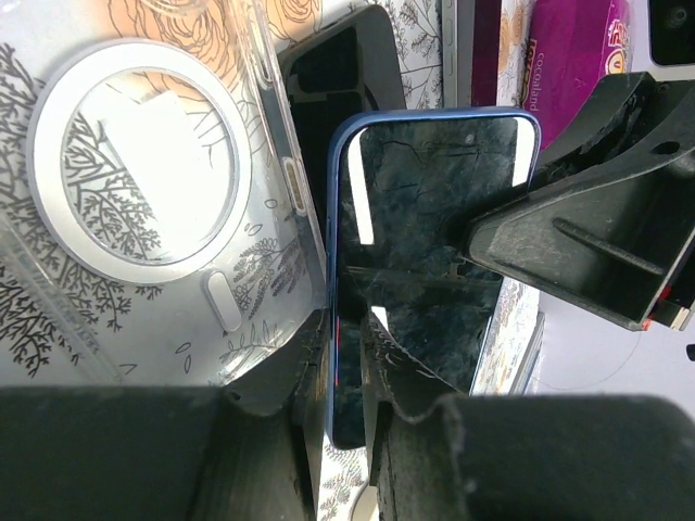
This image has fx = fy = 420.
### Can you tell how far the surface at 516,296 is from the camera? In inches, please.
Around 20.3 in.

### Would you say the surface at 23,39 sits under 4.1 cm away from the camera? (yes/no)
No.

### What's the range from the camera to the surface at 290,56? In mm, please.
Its depth is about 123 mm.

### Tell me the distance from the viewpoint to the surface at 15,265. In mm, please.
Roughly 80 mm.

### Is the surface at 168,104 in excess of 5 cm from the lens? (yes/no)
Yes.

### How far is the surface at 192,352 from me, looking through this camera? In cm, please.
Close to 11.9 cm.

